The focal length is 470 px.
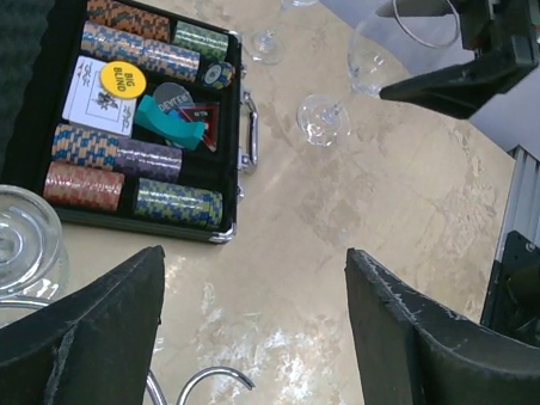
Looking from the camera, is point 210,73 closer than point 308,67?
Yes

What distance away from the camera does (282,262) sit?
545 mm

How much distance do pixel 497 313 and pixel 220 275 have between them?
0.396m

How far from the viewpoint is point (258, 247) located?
0.540 metres

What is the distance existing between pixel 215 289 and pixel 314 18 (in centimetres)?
49.4

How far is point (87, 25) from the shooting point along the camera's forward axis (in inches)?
20.20

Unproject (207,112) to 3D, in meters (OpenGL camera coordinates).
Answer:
(-0.077, 0.110, -0.566)

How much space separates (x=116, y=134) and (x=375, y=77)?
27.3 centimetres

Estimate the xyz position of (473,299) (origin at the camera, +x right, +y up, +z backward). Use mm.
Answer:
(283, -134, -645)

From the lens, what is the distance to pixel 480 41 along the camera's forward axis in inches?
14.83

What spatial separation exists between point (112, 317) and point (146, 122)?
43.8 cm

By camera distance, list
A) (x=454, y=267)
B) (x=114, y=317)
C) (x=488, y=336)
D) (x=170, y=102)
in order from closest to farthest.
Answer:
(x=488, y=336), (x=114, y=317), (x=170, y=102), (x=454, y=267)

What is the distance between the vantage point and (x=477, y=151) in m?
0.791

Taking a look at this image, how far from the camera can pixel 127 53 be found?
1.735 feet

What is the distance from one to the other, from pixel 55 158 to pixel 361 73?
0.300 metres

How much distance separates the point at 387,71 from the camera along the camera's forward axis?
1.281 feet

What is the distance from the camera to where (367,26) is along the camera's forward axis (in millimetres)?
395

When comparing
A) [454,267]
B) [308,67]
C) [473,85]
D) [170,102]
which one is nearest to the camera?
[473,85]

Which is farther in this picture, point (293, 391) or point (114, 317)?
point (293, 391)

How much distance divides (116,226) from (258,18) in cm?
41.2

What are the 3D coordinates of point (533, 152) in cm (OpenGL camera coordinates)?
(47.9, 9.1, -82.9)

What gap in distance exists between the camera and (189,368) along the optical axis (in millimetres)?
456
